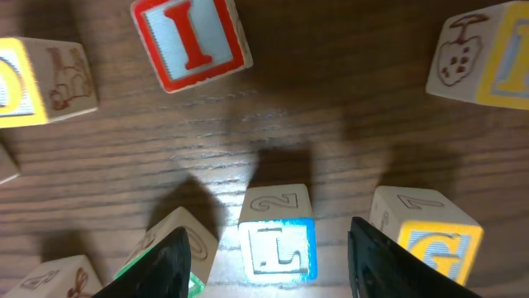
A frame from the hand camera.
- Which way should a wrist camera swing, left or right, to re-center its view from the red-faced cube near <192, 33> to the yellow cube near <414, 214>?
= right
- Turn this photo 90° to the right: does the red-faced cube near <192, 33> end up below or above the yellow cube near <414, 214>?
= above
